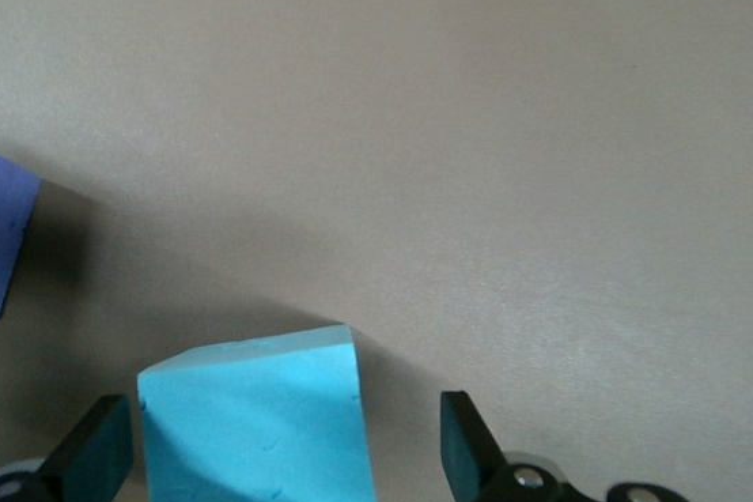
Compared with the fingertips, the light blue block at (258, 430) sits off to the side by 0.6 cm left.
